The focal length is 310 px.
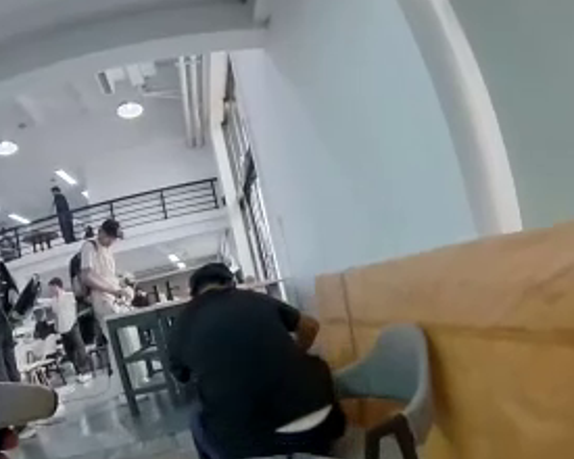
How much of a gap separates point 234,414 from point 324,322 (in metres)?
1.021

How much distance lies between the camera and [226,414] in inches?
30.94

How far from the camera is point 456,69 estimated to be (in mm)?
853

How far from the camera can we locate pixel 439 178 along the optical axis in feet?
2.820

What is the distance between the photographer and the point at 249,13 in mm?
2012

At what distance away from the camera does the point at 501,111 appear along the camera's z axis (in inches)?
32.69

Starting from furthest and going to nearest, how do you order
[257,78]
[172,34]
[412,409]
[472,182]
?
[257,78] > [172,34] > [472,182] > [412,409]

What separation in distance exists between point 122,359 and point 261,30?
2.439m

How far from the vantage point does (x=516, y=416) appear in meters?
0.568

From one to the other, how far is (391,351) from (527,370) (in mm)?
460

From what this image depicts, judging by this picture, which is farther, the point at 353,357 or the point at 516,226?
the point at 353,357

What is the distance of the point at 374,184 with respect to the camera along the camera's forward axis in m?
1.207

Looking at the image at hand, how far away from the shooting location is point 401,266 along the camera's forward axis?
3.330ft

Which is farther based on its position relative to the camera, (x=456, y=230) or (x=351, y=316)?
(x=351, y=316)

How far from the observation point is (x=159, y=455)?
1.379 meters

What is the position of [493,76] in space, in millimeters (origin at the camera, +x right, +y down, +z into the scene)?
(603, -484, 834)

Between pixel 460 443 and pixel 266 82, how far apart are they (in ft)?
7.978

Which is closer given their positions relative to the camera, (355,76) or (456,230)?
(456,230)

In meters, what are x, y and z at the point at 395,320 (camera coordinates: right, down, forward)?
(0.395, 0.317, 1.063)

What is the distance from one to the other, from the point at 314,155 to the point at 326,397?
4.149 feet

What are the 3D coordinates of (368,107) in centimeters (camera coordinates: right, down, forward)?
(29.5, -45.7, 115.3)

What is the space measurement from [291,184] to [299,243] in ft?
1.353

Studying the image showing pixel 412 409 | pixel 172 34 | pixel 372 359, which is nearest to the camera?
pixel 412 409
